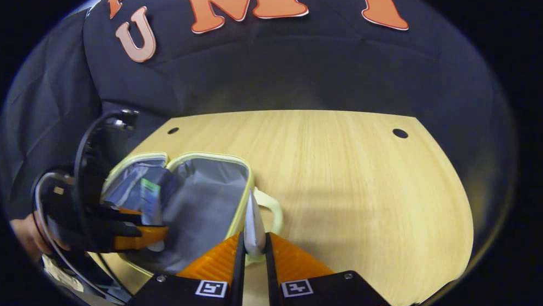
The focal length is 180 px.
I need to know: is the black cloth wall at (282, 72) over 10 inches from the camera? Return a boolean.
True
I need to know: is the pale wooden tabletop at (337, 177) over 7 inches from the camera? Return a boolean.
True
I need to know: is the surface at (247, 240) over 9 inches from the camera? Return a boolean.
False
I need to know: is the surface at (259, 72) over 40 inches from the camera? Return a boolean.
False
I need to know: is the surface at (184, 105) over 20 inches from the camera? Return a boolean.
True
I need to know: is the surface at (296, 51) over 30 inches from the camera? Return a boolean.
False
